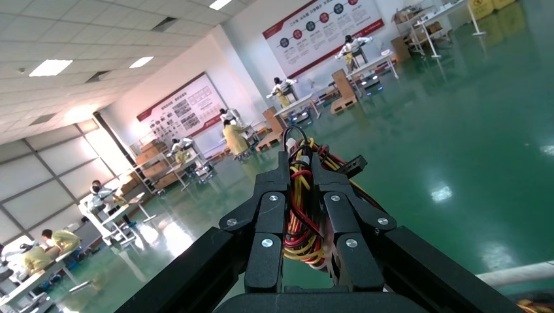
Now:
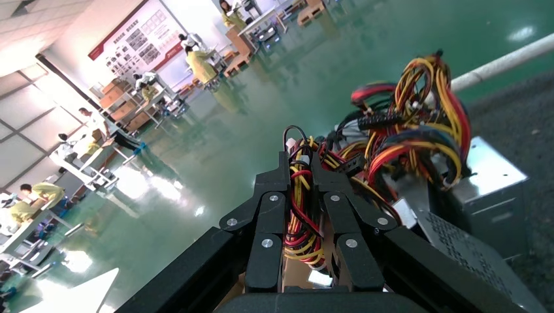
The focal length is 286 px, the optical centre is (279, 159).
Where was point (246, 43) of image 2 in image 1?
[280, 123]
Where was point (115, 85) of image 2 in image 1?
[154, 145]
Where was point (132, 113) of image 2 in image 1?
[163, 172]
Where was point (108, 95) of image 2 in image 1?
[145, 153]
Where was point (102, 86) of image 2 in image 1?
[142, 144]
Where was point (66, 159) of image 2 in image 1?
[92, 210]
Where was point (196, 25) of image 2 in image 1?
[236, 102]
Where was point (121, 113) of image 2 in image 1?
[152, 171]
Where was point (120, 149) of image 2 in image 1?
[143, 205]
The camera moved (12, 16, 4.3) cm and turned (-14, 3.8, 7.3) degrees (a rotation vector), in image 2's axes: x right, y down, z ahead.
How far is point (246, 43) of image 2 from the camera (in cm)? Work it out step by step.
Same point in image 1: (280, 123)
Lens distortion: small
Without the rotation = (280, 123) rotated by (14, -3.8, -7.3) degrees = (251, 50)
Shift in y = 50 − 43 = 7 px, too small to triangulate
Depth by eye ≈ 746.8 cm
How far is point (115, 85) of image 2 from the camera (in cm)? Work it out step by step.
Same point in image 1: (154, 145)
Lens distortion: small
Without the rotation = (154, 145) rotated by (14, -3.8, -7.3) degrees = (120, 90)
Shift in x = 120 − 115 = 5 px, too small to triangulate
Depth by eye ≈ 813.5 cm
